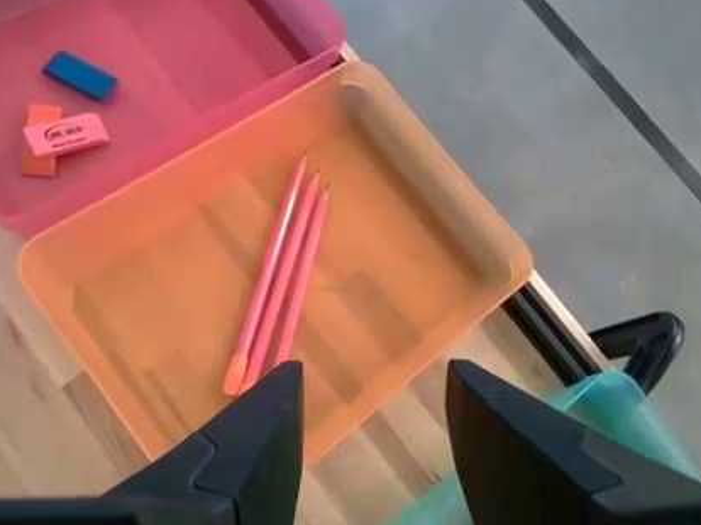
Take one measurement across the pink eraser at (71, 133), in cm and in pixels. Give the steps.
True size: about 4.9 cm
Endpoints: (29, 143), (104, 127)
Size in pixels = sqrt((104 - 29)^2 + (143 - 127)^2) = 77 px
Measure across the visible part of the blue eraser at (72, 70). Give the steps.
True size: about 4.7 cm
Endpoints: (50, 60), (111, 90)
Size in pixels = sqrt((111 - 50)^2 + (90 - 60)^2) = 68 px
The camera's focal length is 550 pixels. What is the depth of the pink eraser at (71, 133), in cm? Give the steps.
Distance from the camera = focal length * true size / size in pixels = 550 * 4.9 / 77 = 35.0 cm
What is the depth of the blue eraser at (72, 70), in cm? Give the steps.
Distance from the camera = focal length * true size / size in pixels = 550 * 4.7 / 68 = 38.0 cm
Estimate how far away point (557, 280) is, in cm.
144.0
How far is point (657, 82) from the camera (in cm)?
172.8
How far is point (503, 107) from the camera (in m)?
1.56
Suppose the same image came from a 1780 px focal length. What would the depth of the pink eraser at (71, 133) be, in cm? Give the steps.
Distance from the camera = focal length * true size / size in pixels = 1780 * 4.9 / 77 = 113.3 cm
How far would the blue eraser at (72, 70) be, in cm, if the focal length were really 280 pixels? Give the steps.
Distance from the camera = focal length * true size / size in pixels = 280 * 4.7 / 68 = 19.4 cm
